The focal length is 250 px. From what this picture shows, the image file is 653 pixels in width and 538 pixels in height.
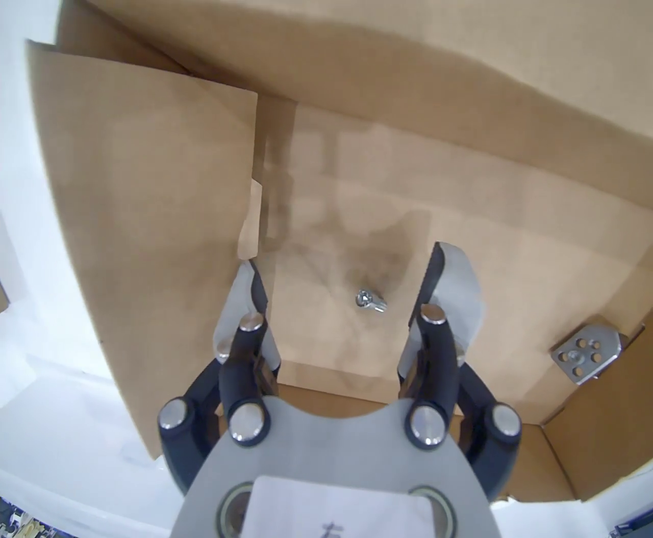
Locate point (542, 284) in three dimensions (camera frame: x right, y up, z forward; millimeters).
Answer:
(124, -16, 146)

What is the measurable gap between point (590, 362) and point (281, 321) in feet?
0.660

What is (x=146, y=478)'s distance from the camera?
11.76 inches

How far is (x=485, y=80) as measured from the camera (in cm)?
5.2

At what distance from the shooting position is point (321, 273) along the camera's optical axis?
0.479 feet

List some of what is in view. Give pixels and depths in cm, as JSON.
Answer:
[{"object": "perforated metal plate", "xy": [586, 353], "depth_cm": 15.1}, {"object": "small silver bolt", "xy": [371, 299], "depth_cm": 15.0}]

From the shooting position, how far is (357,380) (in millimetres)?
190

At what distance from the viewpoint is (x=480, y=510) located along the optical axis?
4.5 centimetres

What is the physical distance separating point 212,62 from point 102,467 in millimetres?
503

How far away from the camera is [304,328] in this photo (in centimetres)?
16.7

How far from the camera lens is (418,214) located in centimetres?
12.9

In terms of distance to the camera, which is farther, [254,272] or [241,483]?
[254,272]

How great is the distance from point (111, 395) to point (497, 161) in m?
0.387

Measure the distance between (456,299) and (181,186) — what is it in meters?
0.106

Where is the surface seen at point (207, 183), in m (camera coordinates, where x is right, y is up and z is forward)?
(-0.047, 0.027, 0.086)

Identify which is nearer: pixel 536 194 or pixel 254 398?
pixel 254 398

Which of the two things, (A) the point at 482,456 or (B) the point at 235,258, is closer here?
(A) the point at 482,456

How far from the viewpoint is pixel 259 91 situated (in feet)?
0.324
